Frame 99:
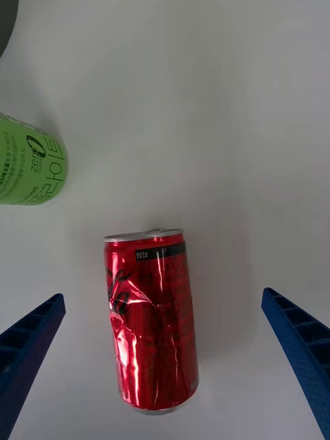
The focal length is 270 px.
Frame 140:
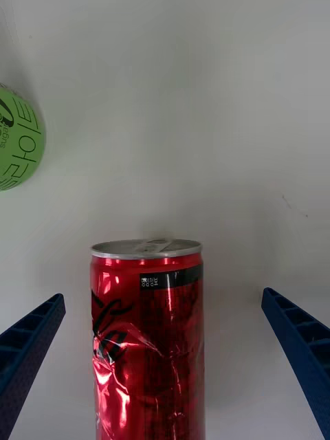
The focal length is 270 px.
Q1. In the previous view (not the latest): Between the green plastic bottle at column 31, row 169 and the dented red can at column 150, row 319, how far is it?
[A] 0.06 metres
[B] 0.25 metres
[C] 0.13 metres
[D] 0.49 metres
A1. C

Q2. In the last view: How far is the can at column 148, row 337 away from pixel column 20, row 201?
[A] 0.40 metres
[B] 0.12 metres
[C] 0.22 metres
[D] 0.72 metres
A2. B

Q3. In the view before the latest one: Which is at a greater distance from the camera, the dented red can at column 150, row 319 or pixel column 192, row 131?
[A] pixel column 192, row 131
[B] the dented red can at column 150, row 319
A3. A

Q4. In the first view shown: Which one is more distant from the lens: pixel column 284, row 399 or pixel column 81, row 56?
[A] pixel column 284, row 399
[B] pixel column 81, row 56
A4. B

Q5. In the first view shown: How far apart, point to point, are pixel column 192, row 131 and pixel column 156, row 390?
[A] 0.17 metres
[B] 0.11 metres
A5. A

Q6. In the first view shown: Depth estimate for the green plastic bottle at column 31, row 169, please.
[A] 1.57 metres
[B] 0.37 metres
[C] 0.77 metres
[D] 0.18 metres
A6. D

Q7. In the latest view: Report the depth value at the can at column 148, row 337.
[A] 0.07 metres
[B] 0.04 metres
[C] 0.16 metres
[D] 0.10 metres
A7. D

